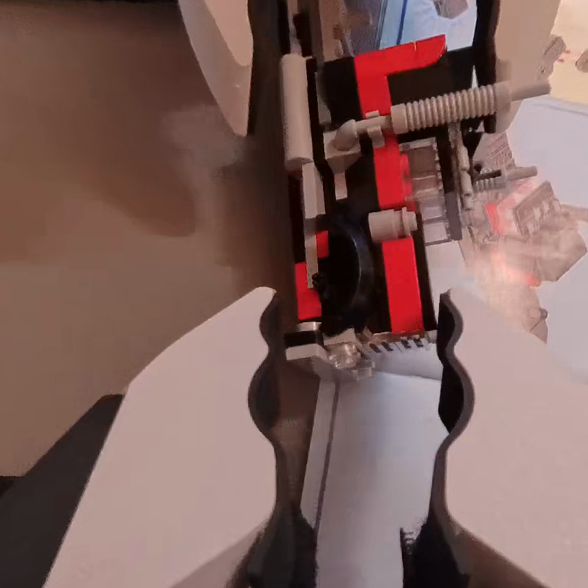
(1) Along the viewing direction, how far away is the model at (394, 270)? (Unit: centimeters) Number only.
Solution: 13.6
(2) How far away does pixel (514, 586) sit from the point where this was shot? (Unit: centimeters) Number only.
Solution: 6.0
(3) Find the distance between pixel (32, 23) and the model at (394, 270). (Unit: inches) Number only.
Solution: 6.1
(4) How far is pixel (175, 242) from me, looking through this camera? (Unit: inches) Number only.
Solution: 7.2
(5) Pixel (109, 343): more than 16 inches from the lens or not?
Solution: No.
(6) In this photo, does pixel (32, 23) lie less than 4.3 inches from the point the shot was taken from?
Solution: No.
